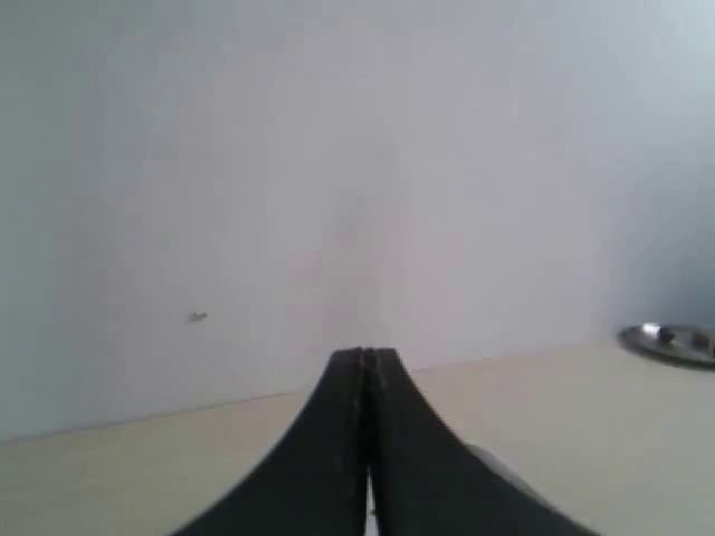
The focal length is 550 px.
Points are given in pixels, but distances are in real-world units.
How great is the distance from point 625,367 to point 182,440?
63.8 cm

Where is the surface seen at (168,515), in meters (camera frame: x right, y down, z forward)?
(-0.165, 0.240, 0.491)

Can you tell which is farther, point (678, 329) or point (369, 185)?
point (678, 329)

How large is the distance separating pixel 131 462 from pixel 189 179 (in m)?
0.305

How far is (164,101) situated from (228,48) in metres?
0.090

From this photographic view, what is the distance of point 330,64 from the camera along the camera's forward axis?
648 mm

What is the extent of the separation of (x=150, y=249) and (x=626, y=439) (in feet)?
1.888

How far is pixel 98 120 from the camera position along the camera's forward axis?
571 mm

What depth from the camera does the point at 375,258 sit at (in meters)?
0.728

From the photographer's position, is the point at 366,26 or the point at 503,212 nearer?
the point at 366,26

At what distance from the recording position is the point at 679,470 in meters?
0.566

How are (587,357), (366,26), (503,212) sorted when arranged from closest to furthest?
1. (366,26)
2. (503,212)
3. (587,357)

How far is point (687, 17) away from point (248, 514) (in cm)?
98.0

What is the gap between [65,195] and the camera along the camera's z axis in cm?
57.6

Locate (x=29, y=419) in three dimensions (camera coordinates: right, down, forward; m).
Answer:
(-0.355, 0.192, 0.606)

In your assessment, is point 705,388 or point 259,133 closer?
point 259,133

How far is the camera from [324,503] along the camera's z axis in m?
0.065

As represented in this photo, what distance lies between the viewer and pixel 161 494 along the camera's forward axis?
522 millimetres

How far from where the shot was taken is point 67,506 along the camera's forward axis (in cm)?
50.2

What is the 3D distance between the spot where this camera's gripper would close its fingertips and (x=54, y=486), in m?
0.543

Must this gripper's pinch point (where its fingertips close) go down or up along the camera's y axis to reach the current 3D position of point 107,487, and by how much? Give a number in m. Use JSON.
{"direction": "down", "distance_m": 0.202}

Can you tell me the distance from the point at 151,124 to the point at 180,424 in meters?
0.347

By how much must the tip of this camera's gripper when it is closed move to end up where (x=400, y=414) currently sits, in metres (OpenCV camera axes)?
(0.006, -0.005, -0.032)

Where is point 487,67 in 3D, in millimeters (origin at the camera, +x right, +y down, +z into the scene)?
(173, -230, 722)

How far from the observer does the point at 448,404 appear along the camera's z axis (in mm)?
704

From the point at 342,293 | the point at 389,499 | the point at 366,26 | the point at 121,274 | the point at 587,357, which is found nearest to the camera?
the point at 389,499

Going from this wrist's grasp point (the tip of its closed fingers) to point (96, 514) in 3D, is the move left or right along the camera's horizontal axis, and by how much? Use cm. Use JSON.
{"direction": "left", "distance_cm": 23.1}
